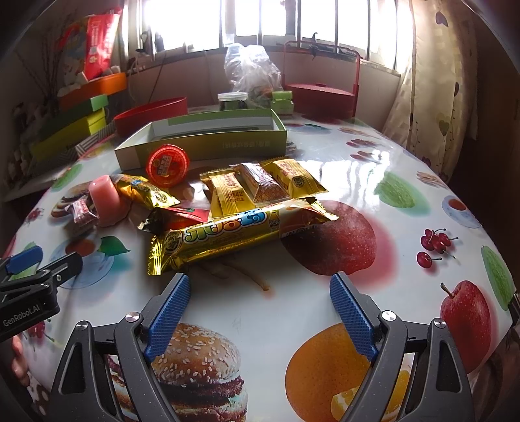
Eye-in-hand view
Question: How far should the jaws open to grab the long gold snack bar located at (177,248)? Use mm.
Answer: 22mm

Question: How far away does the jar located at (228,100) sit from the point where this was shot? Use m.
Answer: 0.390m

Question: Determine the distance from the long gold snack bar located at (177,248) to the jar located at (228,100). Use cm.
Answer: 39.7cm

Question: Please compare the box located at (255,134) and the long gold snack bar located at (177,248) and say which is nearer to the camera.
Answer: the long gold snack bar

